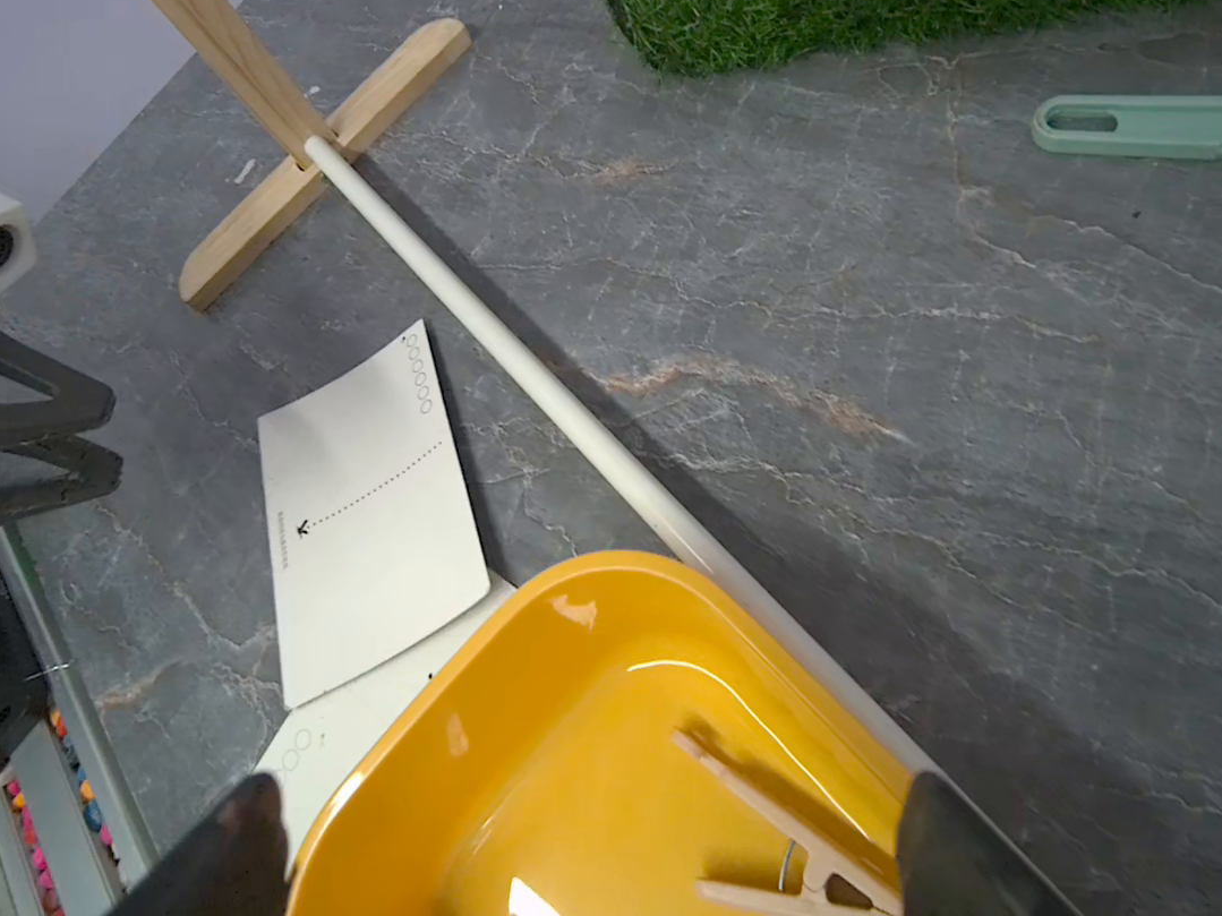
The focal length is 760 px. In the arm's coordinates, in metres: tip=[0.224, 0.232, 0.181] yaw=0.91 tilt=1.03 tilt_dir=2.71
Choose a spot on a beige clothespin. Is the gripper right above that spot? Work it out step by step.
Beige clothespin: pixel (808, 906)
Where the gripper would land: (781, 849)
Error right in the image ≈ 0.005 m
Error up in the image ≈ -0.014 m
Image right, in the arm's axes = (cos(yaw), sin(yaw)) = (cos(0.91), sin(0.91)) = (0.614, 0.790)
Image up, in the arm's axes = (-sin(yaw), cos(yaw)) = (-0.790, 0.614)
Move = error right * image right + error up * image up = 0.005 * (0.614, 0.790) + (-0.014) * (-0.790, 0.614) = (0.014, -0.005) m
Goal = tip + move = (0.224, 0.232) + (0.014, -0.005) = (0.238, 0.227) m
Distance to move = sqrt(0.014^2 + (-0.005)^2) = 0.015 m
Lined up (within 0.02 m)? 0.015 < 0.02, so yes
